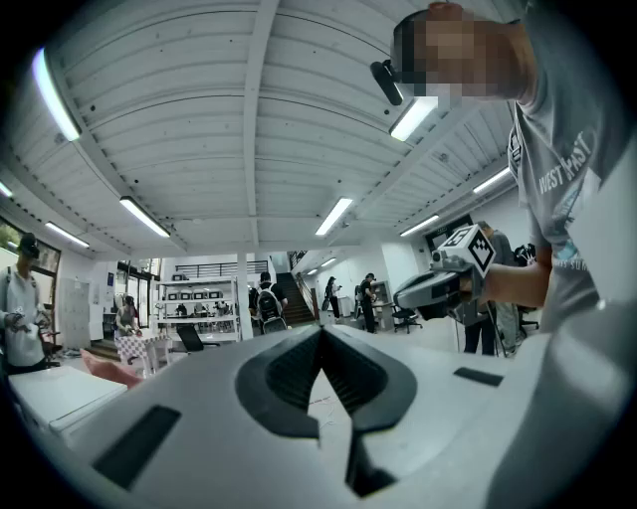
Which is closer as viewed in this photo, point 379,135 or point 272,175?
point 379,135

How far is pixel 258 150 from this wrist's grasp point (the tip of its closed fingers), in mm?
1826

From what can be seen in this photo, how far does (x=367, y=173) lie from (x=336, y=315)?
13.427 feet

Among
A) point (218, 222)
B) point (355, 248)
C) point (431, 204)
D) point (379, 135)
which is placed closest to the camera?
point (379, 135)

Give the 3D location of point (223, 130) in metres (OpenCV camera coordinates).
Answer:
(-0.906, -1.171, 1.022)

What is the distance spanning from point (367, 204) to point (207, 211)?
2.737 metres

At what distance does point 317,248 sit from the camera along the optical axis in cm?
414.3

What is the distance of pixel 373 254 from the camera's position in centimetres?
412.2

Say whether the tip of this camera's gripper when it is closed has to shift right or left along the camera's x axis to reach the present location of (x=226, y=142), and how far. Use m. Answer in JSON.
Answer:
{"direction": "left", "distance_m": 0.944}

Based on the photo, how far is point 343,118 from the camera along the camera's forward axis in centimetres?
115.4

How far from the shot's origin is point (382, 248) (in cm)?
387.5

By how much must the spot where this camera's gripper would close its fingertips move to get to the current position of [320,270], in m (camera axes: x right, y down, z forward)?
(0.034, 0.545, 5.372)

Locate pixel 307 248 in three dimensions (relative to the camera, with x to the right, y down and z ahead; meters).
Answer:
(-0.348, -0.182, 4.052)

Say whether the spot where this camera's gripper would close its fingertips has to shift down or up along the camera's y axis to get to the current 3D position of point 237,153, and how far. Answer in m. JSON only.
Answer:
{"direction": "up", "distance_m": 1.145}

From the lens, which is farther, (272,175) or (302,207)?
(302,207)

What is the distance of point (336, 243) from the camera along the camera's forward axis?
435.9 centimetres

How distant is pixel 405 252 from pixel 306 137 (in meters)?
4.050

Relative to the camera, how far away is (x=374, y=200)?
237.4 cm

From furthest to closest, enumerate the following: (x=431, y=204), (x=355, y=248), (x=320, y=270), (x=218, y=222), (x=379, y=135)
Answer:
(x=320, y=270)
(x=355, y=248)
(x=431, y=204)
(x=218, y=222)
(x=379, y=135)

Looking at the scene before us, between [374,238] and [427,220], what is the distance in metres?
1.465

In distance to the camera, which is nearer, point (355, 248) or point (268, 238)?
point (268, 238)

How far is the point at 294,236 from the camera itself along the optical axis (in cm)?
375.3

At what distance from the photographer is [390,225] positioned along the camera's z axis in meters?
3.993

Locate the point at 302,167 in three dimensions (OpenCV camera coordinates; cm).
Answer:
(-22.1, -109.0, 170.8)

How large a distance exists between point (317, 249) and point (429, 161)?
321.2 cm

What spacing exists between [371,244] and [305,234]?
1.929m

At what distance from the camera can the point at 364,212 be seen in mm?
2675
